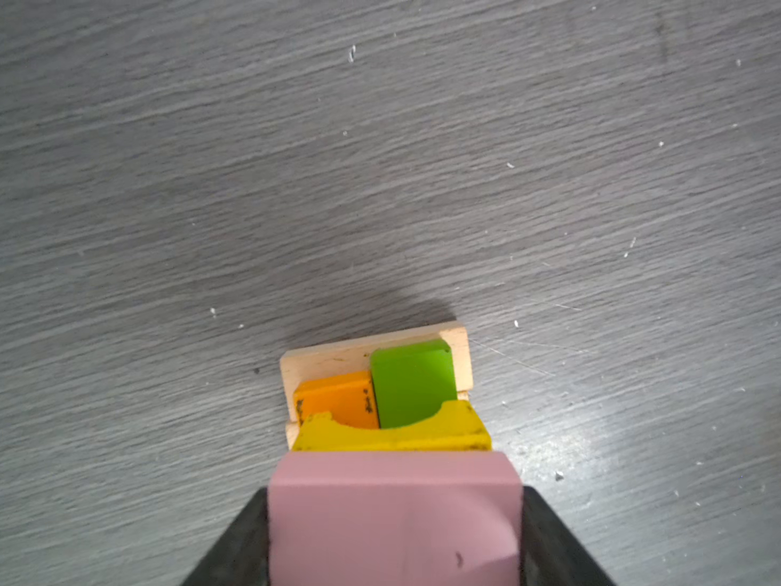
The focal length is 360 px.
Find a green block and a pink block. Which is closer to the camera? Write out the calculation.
Green block: pixel (413, 370), depth: about 12.7 cm
Pink block: pixel (388, 525), depth: about 8.0 cm
Comparison: 8.0 < 12.7
Closer to the camera: pink block
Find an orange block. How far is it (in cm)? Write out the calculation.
Location: (342, 394)
Endpoints: (296, 413), (375, 399)
Apparent size = sqrt((375 - 296)^2 + (413 - 399)^2) = 80 px
Real size: about 2.8 cm
Depth = focal length * real size / apparent size = 360 * 2.8 / 80 = 12.6 cm
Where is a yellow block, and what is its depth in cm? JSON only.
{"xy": [452, 430], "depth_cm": 11.1}
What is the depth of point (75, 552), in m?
0.156
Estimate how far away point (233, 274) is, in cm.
14.7
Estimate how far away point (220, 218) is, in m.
0.144
